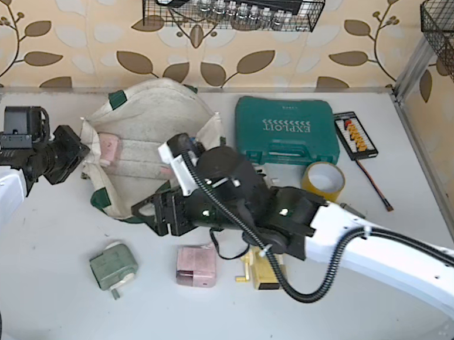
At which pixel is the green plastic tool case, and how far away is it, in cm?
(273, 131), 106.7 cm
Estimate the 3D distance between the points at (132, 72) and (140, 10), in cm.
36.9
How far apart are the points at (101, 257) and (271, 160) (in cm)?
45.6
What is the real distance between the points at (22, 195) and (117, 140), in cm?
40.9
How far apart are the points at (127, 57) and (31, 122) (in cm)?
51.0
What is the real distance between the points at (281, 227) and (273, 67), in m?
0.744
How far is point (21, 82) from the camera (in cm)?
124.3
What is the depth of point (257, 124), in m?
1.083
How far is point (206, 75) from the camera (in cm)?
121.8
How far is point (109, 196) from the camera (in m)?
0.877
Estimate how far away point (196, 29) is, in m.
1.096
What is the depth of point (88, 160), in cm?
86.1
